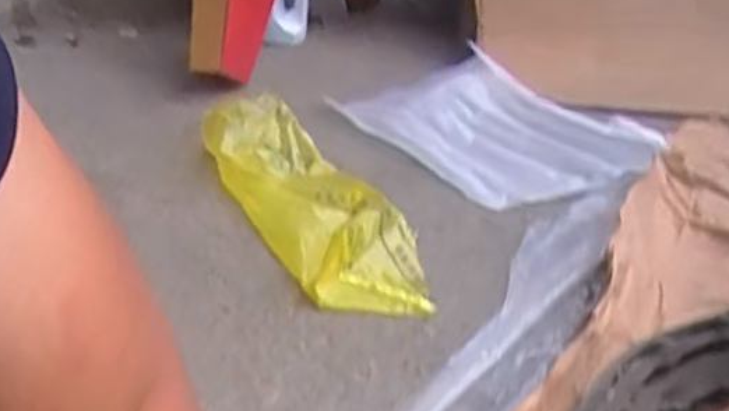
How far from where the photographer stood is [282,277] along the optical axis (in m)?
1.02

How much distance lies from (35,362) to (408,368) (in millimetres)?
635

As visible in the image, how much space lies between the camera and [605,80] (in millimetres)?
907

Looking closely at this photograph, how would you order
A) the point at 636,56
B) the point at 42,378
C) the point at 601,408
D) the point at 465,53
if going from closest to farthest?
the point at 42,378, the point at 601,408, the point at 636,56, the point at 465,53

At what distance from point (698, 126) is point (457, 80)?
32.3 centimetres

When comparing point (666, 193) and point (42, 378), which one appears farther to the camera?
point (666, 193)

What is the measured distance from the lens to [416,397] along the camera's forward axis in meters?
0.82

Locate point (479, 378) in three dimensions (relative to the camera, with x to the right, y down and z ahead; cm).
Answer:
(10.8, 16.1, 82.3)

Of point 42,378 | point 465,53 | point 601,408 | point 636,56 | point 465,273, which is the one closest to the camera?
point 42,378

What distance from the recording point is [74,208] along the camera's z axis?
26.1cm

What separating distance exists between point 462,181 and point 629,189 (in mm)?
266

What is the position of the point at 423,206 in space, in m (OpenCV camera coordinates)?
(0.074, 0.001, 1.097)

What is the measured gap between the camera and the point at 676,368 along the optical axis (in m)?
0.77

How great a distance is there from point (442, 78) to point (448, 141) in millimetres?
122

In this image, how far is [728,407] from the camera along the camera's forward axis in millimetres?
773

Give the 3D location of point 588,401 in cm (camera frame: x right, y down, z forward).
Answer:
(18.2, 15.9, 71.5)

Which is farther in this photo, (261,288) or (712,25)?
(261,288)

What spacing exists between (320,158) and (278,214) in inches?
6.05

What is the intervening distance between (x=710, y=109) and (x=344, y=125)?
48.7cm

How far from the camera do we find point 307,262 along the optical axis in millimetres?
1007

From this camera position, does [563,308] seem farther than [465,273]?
No

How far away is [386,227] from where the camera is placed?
96.3 cm

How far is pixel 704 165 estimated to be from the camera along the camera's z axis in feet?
2.91
